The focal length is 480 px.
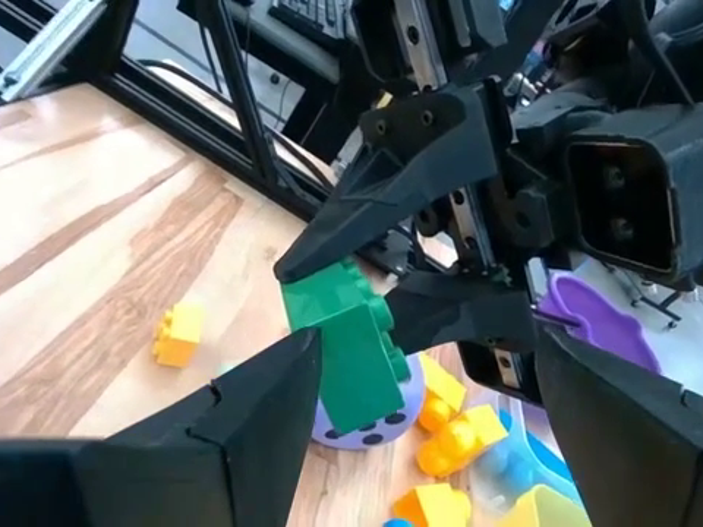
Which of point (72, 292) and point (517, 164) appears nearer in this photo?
point (517, 164)

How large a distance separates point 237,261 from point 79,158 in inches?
6.74

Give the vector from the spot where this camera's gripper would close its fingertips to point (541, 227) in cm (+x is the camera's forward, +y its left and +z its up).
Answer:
(6.2, -5.1, 3.2)

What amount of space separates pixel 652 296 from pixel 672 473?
5139mm

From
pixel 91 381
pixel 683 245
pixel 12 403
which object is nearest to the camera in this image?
pixel 683 245

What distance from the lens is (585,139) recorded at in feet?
0.51

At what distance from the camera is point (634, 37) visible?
19.1 cm

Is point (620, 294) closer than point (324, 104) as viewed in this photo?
No

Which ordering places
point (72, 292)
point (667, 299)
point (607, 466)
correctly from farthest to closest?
point (667, 299) > point (72, 292) > point (607, 466)

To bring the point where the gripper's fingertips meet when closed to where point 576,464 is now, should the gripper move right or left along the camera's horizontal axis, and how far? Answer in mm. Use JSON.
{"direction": "right", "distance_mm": 23}

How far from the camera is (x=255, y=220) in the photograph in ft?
1.78

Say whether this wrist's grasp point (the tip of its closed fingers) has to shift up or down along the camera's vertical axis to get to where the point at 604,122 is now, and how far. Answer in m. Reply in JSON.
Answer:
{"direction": "up", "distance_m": 0.068}

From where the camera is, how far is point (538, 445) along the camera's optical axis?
43.1 centimetres

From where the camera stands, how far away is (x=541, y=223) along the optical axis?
0.17 meters

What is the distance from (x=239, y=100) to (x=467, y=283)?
0.43 metres

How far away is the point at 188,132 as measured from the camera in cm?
56.7

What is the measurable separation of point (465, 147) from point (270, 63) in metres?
0.83

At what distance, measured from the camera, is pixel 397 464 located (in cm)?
40.1

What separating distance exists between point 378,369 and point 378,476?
0.30 meters

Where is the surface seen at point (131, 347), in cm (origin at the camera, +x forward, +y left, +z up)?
(35.1, 15.6, -6.0)

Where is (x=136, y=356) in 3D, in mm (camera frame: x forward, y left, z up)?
(348, 151, -66)

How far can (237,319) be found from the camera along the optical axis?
16.68 inches

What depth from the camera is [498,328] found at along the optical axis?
0.18m

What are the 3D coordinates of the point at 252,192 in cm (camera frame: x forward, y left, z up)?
(57.9, 11.6, 8.4)

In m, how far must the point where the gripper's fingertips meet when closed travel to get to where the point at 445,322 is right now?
0.06

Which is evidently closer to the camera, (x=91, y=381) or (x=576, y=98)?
(x=576, y=98)

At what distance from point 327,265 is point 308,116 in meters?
0.88
